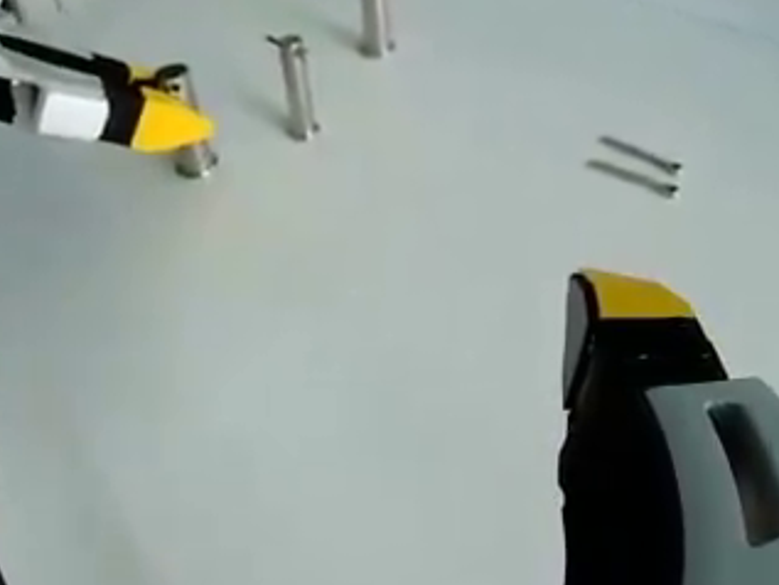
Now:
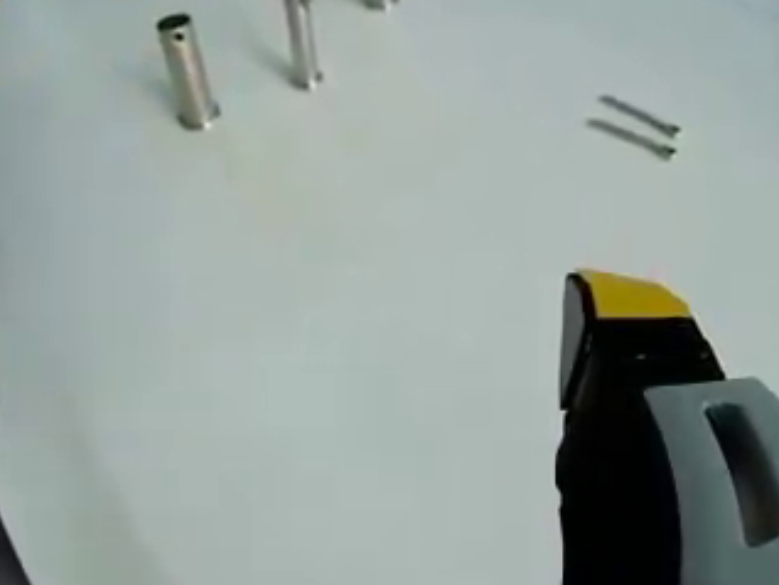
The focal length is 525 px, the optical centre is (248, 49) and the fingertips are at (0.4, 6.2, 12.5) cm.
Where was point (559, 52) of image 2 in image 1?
[555, 94]
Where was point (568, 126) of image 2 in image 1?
[567, 168]
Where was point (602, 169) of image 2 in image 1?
[602, 207]
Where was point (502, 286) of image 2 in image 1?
[501, 324]
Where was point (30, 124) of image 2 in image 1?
[27, 171]
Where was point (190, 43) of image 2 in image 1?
[187, 92]
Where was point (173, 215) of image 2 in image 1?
[171, 264]
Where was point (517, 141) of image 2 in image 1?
[515, 185]
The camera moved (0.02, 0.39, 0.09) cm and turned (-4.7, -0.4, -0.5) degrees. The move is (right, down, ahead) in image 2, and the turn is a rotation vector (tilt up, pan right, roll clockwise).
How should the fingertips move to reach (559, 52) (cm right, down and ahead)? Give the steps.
In image 1: (555, 94)
Lens distortion: too large to triangulate
Estimated depth ≈ 29.1 cm
Right of the camera ≈ 19.7 cm
Down from the camera ≈ 0.2 cm
From the fingertips = (right, down, depth) - fingertips = (19.7, 0.2, 29.1) - (0.4, 6.2, 12.5) = (19.3, -6.0, 16.6) cm
Between the fingers? no
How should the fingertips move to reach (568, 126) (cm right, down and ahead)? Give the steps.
In image 1: (567, 168)
Lens distortion: too large to triangulate
Estimated depth ≈ 23.5 cm
Right of the camera ≈ 16.7 cm
Down from the camera ≈ 4.0 cm
From the fingertips = (right, down, depth) - fingertips = (16.7, 4.0, 23.5) - (0.4, 6.2, 12.5) = (16.3, -2.2, 11.0) cm
Between the fingers? no
